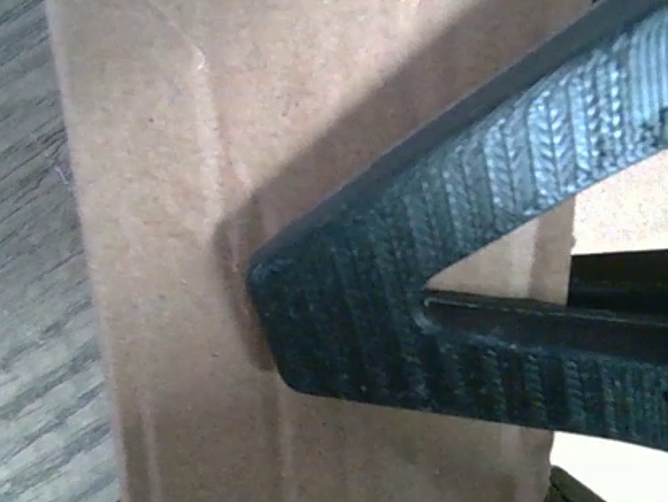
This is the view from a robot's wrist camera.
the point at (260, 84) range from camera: 0.06 meters
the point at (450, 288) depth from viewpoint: 0.06 meters
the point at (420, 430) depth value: 0.07 meters
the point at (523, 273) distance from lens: 0.06 meters
